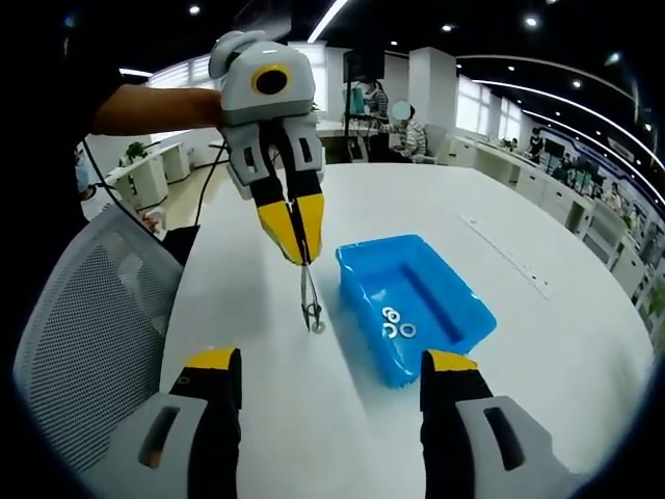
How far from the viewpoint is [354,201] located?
0.496 meters

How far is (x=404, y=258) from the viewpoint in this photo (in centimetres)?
30.2

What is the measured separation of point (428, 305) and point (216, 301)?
0.893ft

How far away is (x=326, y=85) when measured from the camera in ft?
10.750

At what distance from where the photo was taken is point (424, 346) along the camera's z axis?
208mm

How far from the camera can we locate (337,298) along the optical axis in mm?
267

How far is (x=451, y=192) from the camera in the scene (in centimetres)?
59.0

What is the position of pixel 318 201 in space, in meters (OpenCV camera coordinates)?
(-0.011, -0.039, 0.158)

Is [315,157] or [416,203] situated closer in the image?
[315,157]

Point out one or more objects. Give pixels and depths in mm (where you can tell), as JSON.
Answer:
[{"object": "container", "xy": [436, 296], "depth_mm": 254}, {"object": "mesh chair", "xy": [95, 323]}, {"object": "tweezers", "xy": [309, 294]}]

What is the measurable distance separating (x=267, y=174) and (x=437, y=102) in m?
4.740

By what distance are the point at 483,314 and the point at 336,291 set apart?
0.179 metres

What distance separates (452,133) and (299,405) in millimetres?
5180

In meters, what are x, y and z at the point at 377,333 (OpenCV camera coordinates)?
(0.038, 0.068, 0.179)

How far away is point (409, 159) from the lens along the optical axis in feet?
6.437

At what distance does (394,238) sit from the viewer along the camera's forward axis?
0.284m

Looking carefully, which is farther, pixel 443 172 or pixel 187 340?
pixel 443 172

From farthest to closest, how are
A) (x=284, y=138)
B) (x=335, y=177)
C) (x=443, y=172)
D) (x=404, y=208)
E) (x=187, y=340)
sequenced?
(x=443, y=172), (x=335, y=177), (x=404, y=208), (x=187, y=340), (x=284, y=138)
